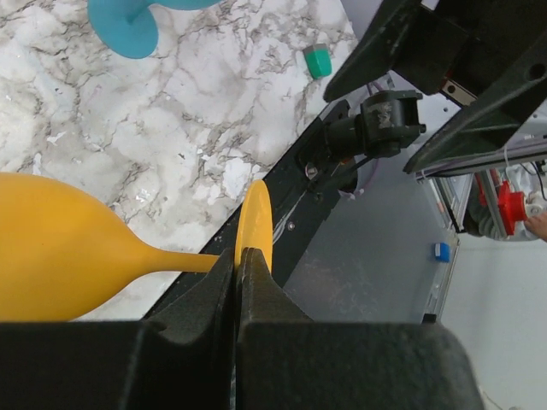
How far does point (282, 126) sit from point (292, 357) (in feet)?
1.730

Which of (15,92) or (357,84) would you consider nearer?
(357,84)

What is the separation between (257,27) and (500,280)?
263.6 cm

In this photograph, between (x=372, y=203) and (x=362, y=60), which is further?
(x=372, y=203)

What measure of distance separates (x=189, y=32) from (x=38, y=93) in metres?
0.197

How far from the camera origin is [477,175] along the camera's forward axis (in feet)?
4.472

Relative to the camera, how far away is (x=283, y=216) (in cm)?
51.6

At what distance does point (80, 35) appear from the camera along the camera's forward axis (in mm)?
337

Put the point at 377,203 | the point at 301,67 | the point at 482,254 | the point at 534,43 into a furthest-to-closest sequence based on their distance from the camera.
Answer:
1. the point at 482,254
2. the point at 377,203
3. the point at 301,67
4. the point at 534,43

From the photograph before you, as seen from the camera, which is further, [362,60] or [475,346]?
[475,346]

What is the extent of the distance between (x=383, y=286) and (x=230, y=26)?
1.703 ft

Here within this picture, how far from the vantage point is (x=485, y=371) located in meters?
2.138

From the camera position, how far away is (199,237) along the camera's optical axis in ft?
1.346

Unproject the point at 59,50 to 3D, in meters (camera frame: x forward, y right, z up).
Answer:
(0.322, -0.191, 0.138)

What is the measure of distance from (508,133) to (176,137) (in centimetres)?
30.6

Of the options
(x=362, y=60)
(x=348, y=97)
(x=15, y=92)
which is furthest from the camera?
(x=348, y=97)

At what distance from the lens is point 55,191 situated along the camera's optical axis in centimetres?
16.4

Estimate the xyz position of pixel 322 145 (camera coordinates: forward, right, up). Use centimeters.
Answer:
(59.7, 7.8, 9.5)

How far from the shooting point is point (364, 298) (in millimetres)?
651

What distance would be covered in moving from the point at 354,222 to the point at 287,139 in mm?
204

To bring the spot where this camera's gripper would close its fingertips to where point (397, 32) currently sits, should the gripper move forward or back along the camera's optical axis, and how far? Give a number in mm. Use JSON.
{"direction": "forward", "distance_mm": 109}

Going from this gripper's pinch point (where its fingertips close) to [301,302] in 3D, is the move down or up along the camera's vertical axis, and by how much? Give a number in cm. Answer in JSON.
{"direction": "down", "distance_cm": 11.8}

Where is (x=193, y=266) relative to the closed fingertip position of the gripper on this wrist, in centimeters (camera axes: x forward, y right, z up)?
(1.9, -2.3, -0.7)

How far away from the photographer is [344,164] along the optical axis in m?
0.647

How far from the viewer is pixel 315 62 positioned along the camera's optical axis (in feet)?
1.969

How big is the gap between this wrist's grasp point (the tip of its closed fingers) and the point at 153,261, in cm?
4.7

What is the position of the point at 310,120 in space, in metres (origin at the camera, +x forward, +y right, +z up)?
(0.597, 0.059, 0.135)
